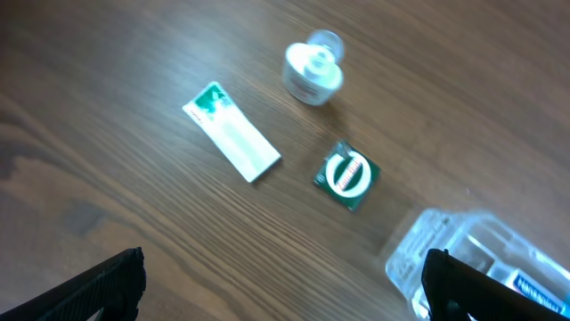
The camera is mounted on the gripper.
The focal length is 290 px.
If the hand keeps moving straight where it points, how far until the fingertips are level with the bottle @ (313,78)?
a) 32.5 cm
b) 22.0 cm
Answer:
b)
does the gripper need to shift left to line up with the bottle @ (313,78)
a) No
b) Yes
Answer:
a)
